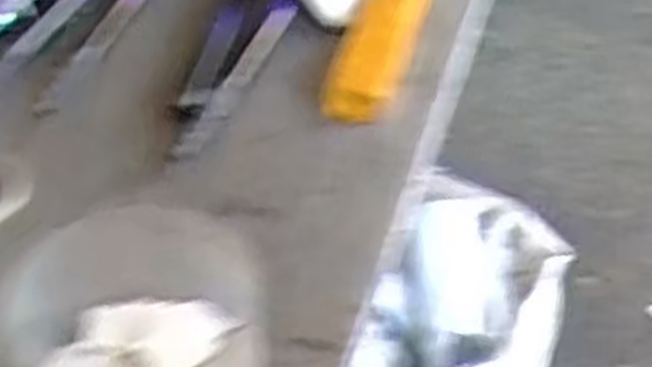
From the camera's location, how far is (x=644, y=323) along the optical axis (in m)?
1.604

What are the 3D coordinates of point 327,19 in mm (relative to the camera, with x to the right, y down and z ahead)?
(2, -123, 768)

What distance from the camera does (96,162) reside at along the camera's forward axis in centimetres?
65.9

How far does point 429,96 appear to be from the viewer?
2.415 ft

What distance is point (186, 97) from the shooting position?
2.269 ft

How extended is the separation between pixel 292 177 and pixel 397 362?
0.483 meters

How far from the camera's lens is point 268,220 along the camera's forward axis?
2.053 ft

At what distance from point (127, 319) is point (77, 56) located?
24.6 centimetres

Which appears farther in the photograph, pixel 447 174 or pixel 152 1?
pixel 447 174

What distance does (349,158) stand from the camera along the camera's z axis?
0.669m

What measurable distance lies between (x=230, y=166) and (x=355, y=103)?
0.101 m

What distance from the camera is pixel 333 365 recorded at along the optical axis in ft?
1.801

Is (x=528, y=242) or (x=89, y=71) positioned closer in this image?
(x=89, y=71)

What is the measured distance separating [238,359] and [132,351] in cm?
5.3

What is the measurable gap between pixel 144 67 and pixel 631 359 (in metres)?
1.074

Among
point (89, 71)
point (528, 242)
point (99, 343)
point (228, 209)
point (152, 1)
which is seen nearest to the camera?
point (99, 343)

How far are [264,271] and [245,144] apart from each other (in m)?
0.128

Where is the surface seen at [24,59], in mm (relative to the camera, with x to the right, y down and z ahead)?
(-201, -84, 708)

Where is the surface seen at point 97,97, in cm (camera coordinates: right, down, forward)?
(-15.1, -5.7, 69.6)

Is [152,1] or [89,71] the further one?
[152,1]

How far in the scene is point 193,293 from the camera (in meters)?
0.555

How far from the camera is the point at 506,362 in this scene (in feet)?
3.447

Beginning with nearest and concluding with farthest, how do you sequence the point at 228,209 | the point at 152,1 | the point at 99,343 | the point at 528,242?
the point at 99,343 < the point at 228,209 < the point at 152,1 < the point at 528,242
